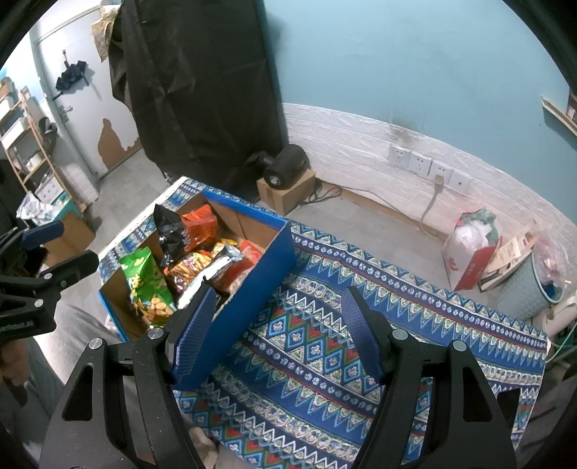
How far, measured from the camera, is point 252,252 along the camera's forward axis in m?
0.385

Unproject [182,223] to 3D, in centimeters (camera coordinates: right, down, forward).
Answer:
(-15.9, -1.7, 34.0)

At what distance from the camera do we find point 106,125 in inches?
64.54

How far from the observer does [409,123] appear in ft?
1.958

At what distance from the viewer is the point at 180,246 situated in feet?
1.120

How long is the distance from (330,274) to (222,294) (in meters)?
0.181

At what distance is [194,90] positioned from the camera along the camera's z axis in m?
0.577

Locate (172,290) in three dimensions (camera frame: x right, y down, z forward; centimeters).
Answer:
(-18.0, 9.6, 33.6)

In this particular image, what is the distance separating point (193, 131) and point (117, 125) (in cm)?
202.0

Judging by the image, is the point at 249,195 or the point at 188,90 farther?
the point at 249,195

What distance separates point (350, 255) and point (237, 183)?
0.690m

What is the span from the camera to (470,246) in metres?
0.490

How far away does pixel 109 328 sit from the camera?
698 mm

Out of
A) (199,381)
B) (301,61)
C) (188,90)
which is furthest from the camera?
(301,61)

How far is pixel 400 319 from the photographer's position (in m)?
0.313

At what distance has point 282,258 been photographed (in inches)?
13.91

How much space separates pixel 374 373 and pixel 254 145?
0.952 m

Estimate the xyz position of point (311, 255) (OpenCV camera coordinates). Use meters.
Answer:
(0.060, 0.040, 0.414)

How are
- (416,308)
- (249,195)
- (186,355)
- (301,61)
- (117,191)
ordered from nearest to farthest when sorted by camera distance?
(186,355), (416,308), (301,61), (249,195), (117,191)

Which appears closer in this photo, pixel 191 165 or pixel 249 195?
pixel 191 165

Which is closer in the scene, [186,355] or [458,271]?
[186,355]

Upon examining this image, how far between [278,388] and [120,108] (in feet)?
8.960

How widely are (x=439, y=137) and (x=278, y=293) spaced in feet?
2.296
